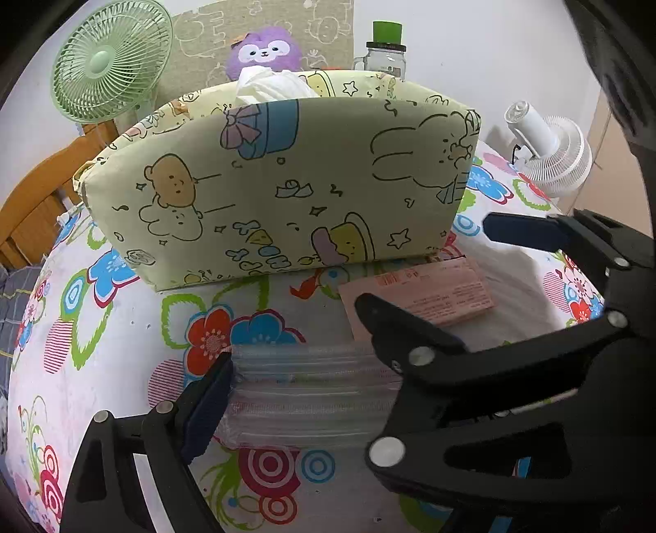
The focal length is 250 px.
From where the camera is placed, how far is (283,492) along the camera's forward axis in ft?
0.269

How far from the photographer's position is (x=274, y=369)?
0.111m

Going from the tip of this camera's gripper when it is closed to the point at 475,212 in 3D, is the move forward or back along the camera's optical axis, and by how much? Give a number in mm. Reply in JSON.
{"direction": "forward", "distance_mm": 57}

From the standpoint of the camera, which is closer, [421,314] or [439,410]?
[439,410]

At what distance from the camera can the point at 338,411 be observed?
0.103 meters

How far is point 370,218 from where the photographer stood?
11.6 centimetres

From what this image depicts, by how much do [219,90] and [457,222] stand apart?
0.230 meters

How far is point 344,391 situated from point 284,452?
0.131 feet

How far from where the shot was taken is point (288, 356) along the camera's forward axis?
0.114 metres

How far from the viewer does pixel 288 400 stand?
105 mm

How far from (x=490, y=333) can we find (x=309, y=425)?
11.1cm

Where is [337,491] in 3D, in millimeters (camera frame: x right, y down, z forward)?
(3, 89, 82)

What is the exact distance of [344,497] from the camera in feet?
0.264

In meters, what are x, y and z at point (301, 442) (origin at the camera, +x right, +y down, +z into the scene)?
(-0.013, 0.069, 0.096)

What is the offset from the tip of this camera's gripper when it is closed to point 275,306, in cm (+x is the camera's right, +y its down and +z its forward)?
(-3.0, -2.4, 0.6)

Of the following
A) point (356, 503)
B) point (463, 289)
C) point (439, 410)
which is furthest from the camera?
point (463, 289)

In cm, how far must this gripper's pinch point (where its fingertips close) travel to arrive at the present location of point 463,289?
8.4

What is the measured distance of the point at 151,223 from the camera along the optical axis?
90 mm

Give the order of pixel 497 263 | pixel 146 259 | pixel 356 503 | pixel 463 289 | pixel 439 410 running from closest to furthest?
pixel 439 410 → pixel 356 503 → pixel 146 259 → pixel 463 289 → pixel 497 263

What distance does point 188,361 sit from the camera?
0.118 m

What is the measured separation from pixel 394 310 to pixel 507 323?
0.099m

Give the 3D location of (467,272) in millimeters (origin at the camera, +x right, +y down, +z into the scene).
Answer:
(85, -9, 141)

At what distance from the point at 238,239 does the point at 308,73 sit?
16.7 cm

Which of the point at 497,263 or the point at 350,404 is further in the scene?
the point at 497,263

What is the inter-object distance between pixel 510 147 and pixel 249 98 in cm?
90.1

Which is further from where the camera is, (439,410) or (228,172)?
(228,172)

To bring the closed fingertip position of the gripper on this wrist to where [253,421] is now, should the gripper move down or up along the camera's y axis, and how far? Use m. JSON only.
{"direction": "down", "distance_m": 0.027}
